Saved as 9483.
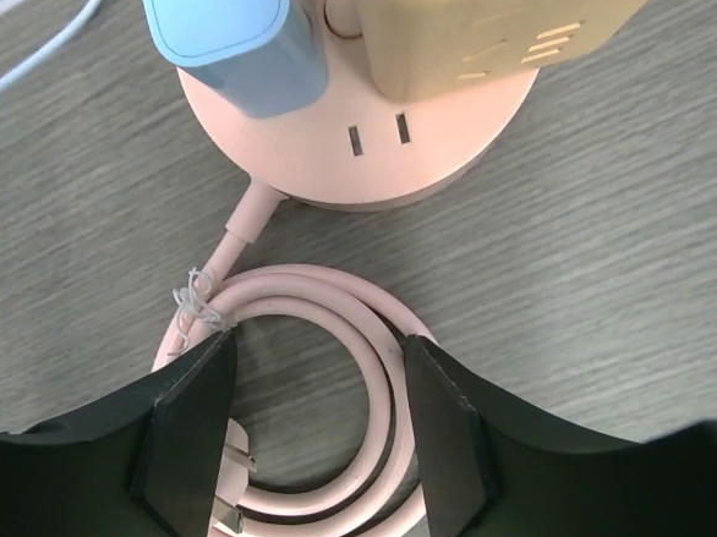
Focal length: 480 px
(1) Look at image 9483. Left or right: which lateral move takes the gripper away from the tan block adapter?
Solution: left
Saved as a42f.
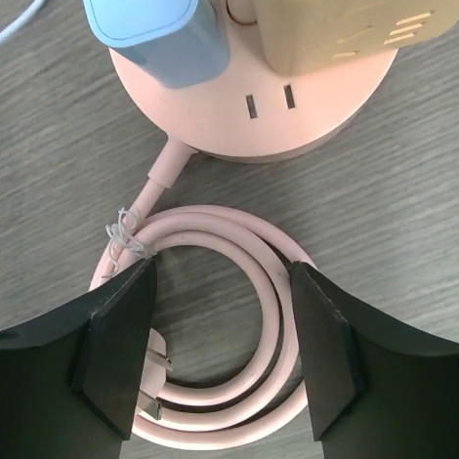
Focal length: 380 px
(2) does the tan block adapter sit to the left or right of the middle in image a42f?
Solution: right
